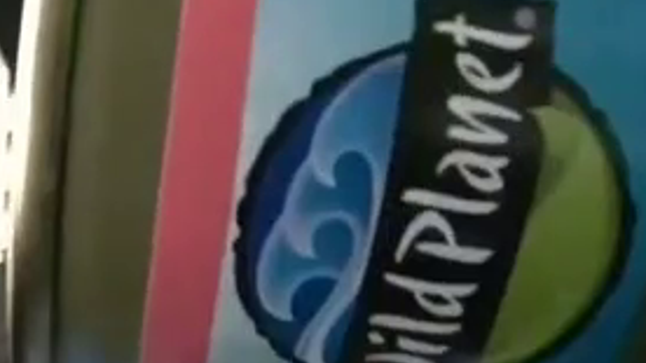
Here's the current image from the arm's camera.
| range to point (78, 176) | 2.0 in. |
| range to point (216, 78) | 2.0 in. |
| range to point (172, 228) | 2.2 in. |
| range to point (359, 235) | 2.2 in. |
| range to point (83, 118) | 2.0 in. |
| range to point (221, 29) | 2.0 in. |
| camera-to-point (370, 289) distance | 2.3 in. |
